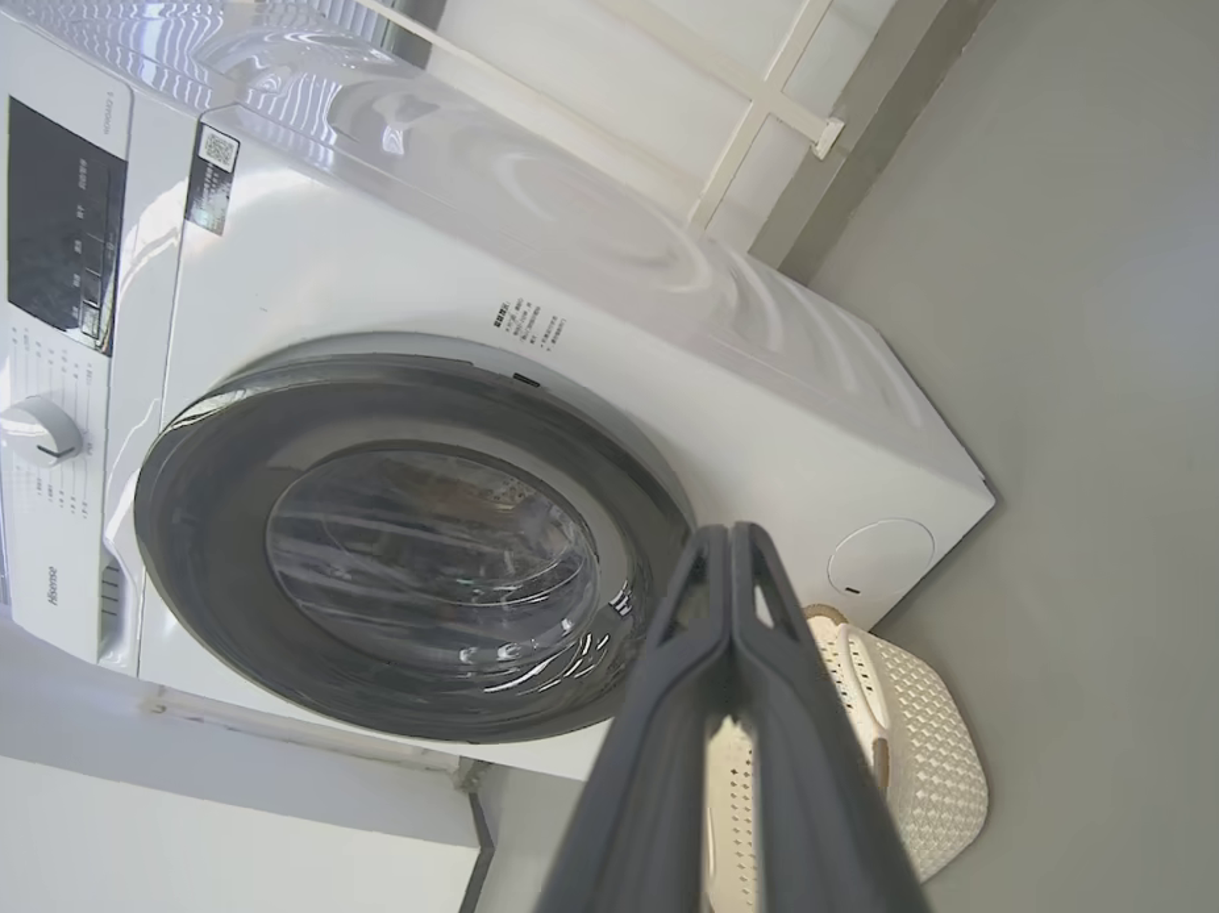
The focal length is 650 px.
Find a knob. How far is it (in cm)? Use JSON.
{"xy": [37, 432], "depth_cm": 42.5}
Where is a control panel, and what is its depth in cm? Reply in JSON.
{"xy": [57, 244], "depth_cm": 37.8}
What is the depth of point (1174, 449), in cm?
47.7
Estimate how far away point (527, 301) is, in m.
0.429
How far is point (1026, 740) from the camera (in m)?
0.496
